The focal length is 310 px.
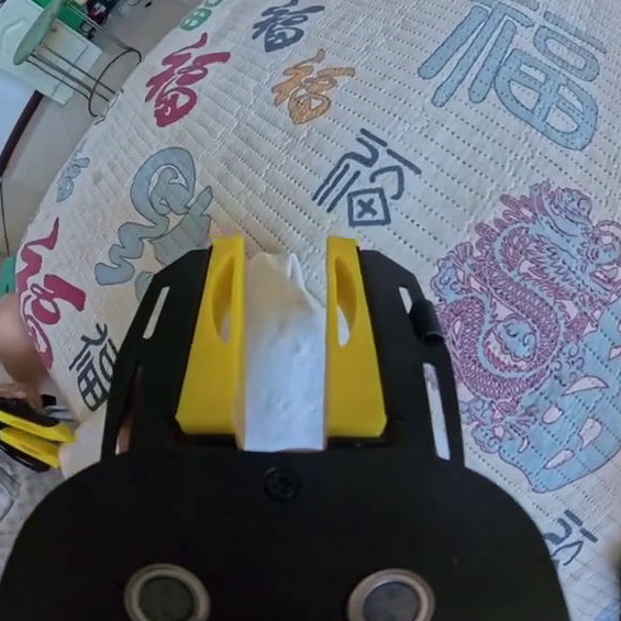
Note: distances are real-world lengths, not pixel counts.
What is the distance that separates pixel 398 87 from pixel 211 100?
0.182 m

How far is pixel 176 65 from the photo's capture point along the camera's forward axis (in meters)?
0.261

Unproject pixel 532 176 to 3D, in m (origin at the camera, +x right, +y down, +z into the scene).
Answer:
(0.148, -0.078, 0.160)

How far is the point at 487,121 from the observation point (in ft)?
0.545

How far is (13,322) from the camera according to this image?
352mm

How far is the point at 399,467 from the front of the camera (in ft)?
0.180

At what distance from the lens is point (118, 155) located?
0.936 ft

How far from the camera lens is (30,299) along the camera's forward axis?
318 millimetres

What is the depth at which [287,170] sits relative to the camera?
21.6 cm

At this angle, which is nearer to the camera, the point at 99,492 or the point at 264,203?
the point at 99,492

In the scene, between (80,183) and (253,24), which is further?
(80,183)

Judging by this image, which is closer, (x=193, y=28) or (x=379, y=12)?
(x=379, y=12)

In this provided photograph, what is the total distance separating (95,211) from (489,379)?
410 millimetres

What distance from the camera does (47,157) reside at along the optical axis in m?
1.196

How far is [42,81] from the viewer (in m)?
0.939

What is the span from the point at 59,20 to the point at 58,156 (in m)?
0.755

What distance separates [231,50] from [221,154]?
0.435ft

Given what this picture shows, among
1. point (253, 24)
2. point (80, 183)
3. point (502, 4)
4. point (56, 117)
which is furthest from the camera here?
point (56, 117)

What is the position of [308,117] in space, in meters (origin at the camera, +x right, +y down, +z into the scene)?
(0.000, -0.148, 0.207)

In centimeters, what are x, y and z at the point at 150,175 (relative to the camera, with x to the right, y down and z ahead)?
(-16.7, -13.4, 26.9)

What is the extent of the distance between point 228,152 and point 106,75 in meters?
1.587

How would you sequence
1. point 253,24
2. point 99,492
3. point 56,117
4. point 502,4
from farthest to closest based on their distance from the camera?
1. point 56,117
2. point 253,24
3. point 502,4
4. point 99,492

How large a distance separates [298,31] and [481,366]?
31.8 cm
